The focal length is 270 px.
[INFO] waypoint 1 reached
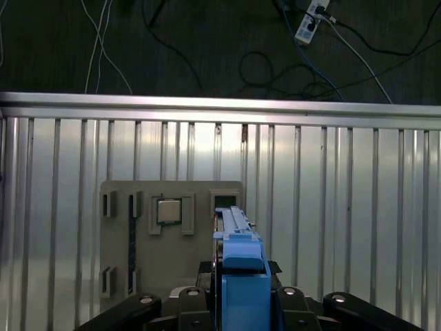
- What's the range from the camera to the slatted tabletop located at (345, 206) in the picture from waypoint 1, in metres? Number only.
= 0.41
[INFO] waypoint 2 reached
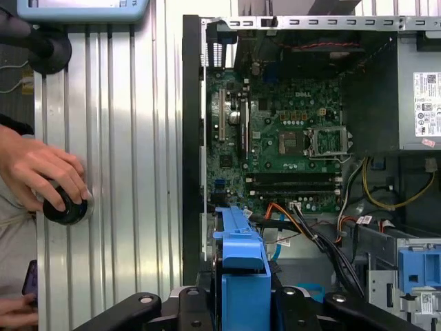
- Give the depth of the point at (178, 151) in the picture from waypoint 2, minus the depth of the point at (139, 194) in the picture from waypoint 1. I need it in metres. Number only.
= 0.10
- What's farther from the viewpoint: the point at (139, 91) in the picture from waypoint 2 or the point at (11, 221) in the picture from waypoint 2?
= point at (11, 221) in the picture from waypoint 2
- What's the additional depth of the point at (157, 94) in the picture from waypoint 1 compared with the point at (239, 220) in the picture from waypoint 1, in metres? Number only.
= 1.07
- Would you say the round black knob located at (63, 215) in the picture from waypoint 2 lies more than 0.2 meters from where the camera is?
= Yes.
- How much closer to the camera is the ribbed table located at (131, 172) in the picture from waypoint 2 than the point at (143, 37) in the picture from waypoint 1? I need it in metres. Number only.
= 0.76
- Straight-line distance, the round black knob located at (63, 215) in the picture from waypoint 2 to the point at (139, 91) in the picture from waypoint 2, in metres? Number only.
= 0.24
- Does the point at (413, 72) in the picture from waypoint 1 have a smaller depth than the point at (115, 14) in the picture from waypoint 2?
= No.
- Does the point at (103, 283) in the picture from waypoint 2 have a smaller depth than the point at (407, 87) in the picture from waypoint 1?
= Yes.
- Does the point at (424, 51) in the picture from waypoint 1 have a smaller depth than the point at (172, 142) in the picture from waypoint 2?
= No.
